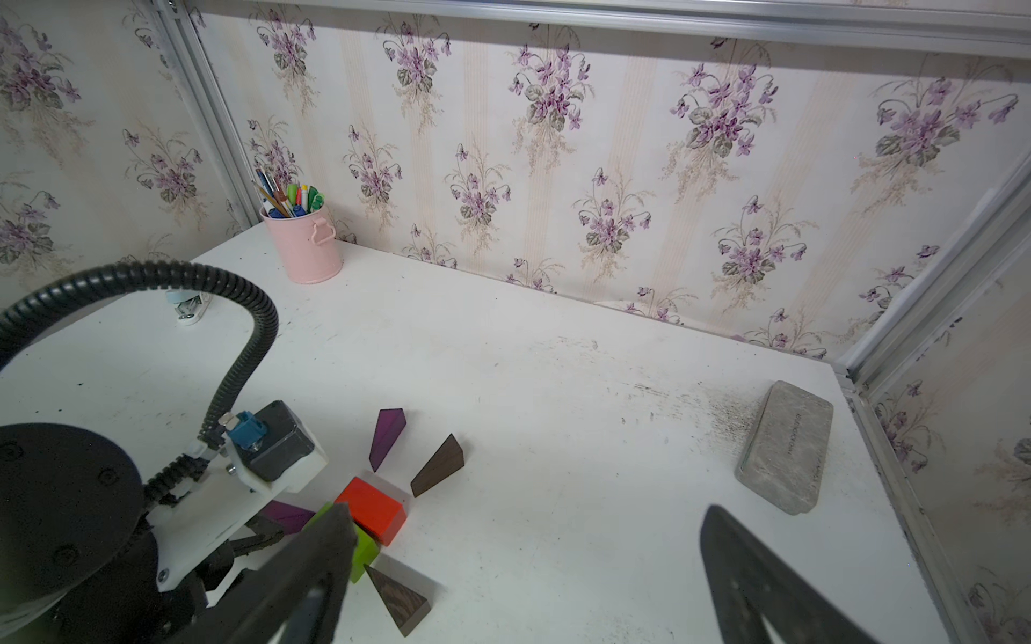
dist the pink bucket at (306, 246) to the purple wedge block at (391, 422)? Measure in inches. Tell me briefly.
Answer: My estimate is 14.2 in.
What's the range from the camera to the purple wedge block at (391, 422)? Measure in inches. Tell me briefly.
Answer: About 16.3 in.
